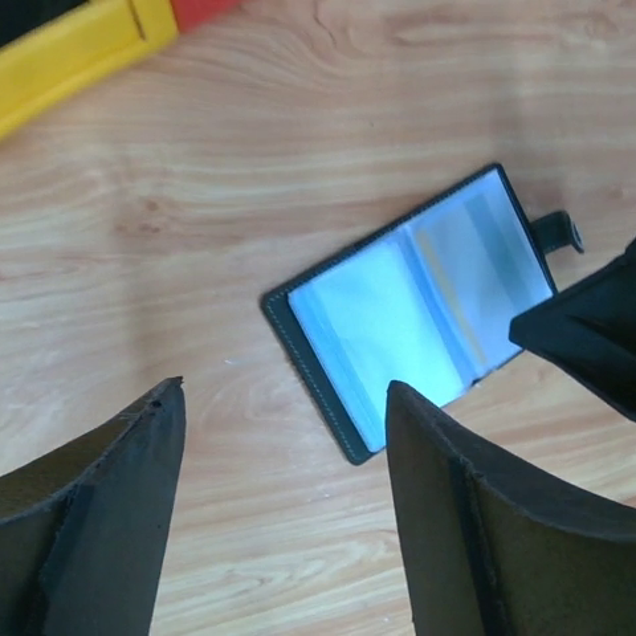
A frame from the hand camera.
**Does reaching the card holder near (396, 312) mean moving the hand left or right? Tell me briefly.**
Right, no doubt.

**In gripper-forward terms, how far away is the card holder near (396, 312) from the tips? In centimeters, please. Tell me briefly.**
The card holder near (396, 312): 11.3 cm.

